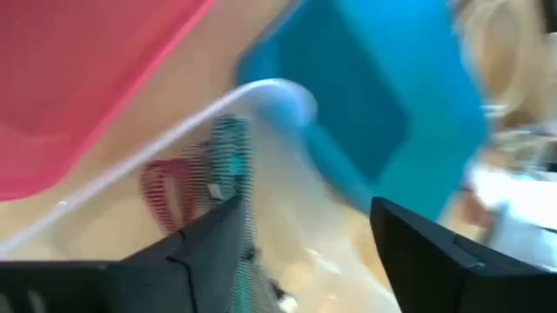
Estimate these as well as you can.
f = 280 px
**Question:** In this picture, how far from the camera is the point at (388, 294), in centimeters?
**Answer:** Approx. 30.5 cm.

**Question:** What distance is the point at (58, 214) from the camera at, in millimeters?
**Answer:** Approx. 144 mm.

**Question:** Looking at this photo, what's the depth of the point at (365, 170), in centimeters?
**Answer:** Approx. 25.4 cm.

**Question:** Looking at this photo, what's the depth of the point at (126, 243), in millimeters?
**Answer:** Approx. 163 mm.

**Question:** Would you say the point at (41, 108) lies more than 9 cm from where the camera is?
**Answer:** Yes.

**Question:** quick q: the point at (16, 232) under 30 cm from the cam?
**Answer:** Yes.

